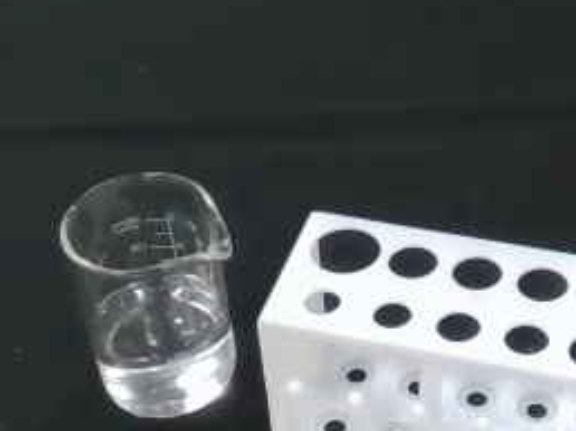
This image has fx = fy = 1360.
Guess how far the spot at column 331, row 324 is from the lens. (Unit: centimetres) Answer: Roughly 56.5 centimetres.
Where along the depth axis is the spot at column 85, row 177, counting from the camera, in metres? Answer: Roughly 0.786 metres.
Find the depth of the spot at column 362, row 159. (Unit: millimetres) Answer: Roughly 778 millimetres.
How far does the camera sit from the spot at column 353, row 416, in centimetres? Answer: Roughly 59.2 centimetres.
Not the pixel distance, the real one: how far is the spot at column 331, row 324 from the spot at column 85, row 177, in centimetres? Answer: Roughly 26.5 centimetres.
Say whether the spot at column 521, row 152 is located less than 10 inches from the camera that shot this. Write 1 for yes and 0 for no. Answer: 0
